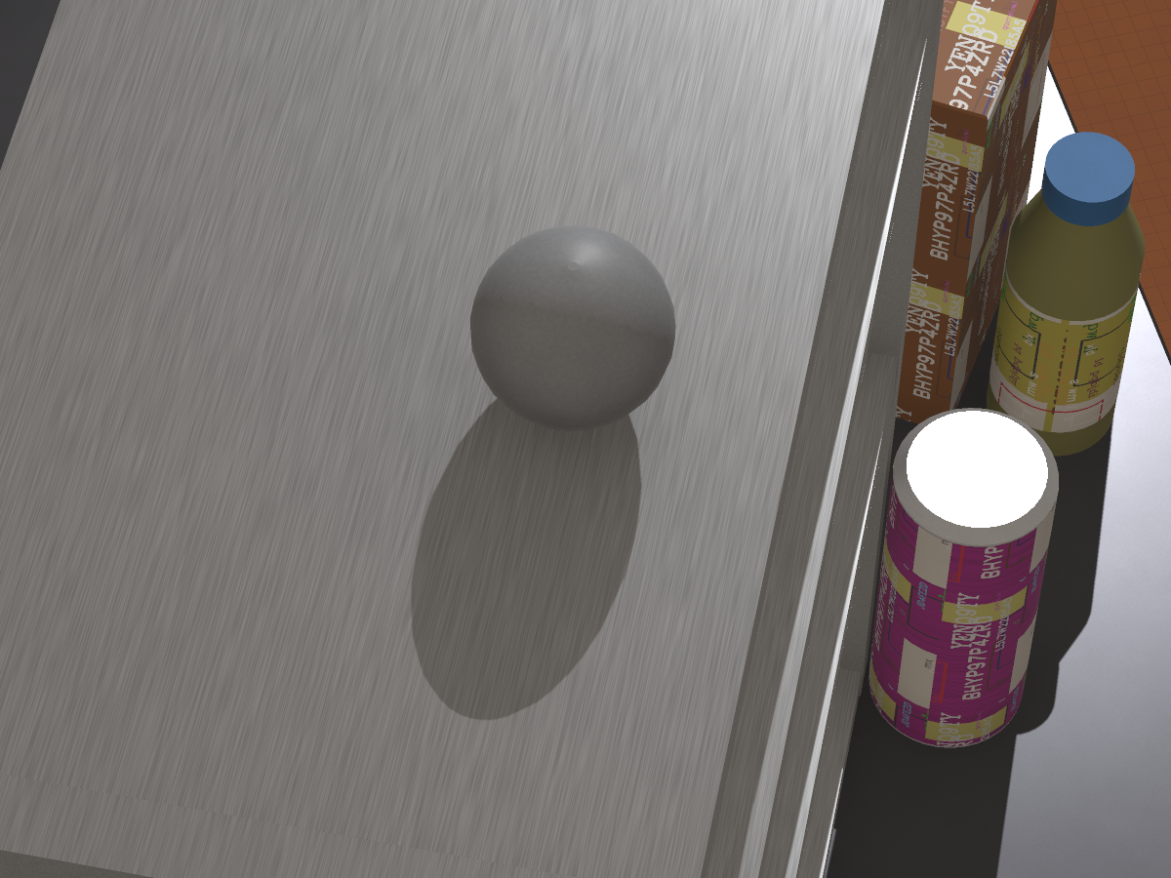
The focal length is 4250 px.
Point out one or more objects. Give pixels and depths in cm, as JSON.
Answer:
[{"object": "can", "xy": [961, 576], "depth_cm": 135.8}, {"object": "ball", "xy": [573, 328], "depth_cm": 80.4}]

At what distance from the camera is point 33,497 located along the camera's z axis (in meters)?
0.82

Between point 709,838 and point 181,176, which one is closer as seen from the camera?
point 709,838

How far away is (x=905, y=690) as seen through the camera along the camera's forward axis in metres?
1.43

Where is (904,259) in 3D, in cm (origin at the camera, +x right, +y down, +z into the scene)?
(9.4, -5.3, 125.7)

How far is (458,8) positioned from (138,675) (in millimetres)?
174

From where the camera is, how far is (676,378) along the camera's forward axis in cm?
84.2

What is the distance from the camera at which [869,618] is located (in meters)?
1.43

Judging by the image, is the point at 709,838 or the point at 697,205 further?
the point at 697,205

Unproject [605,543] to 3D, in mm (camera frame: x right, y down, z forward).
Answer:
(4, 20, 819)

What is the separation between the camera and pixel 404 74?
0.89 meters

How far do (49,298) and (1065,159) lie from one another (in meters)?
0.63

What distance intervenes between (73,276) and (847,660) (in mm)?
630

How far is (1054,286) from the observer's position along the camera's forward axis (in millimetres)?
1441

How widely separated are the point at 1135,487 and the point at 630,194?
2.212 ft

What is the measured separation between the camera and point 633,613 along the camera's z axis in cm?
81.0

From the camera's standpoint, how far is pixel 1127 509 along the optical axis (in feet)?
4.94

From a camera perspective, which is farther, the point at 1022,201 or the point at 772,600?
the point at 1022,201
